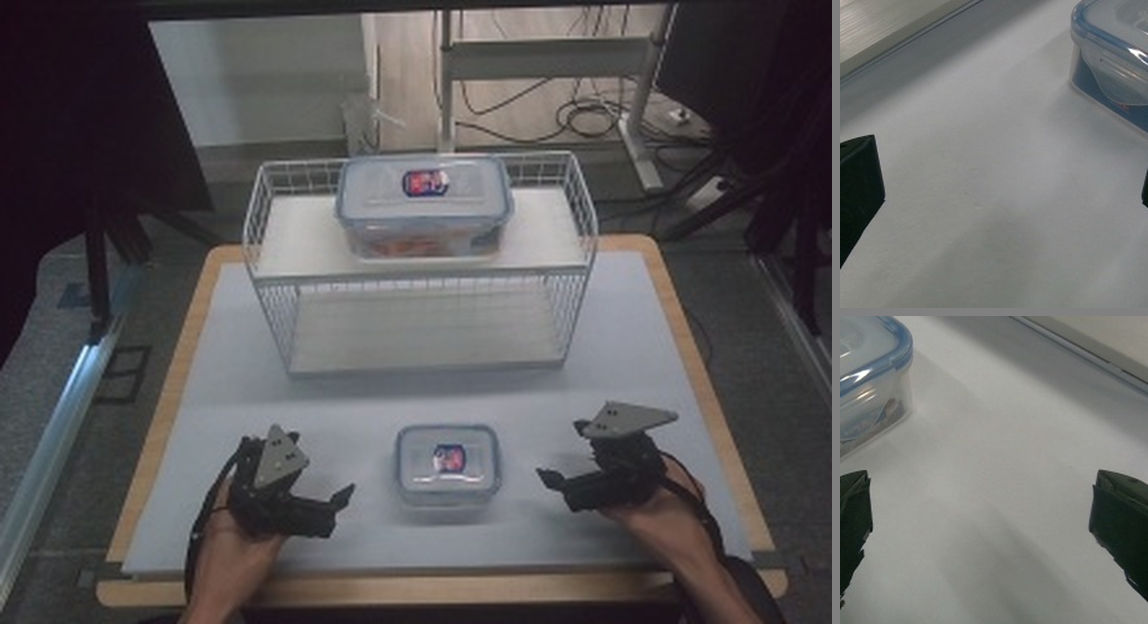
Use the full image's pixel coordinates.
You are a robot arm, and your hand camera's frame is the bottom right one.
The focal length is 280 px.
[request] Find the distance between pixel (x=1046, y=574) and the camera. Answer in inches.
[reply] 5.3 inches
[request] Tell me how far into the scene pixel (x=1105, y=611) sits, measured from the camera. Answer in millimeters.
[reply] 128 millimeters
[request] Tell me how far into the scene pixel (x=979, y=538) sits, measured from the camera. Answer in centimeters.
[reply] 13.8 centimeters
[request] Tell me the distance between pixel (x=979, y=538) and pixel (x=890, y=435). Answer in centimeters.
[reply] 8.1 centimeters
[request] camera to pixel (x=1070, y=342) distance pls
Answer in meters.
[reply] 0.215 meters
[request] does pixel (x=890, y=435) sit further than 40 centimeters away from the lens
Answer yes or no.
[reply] no
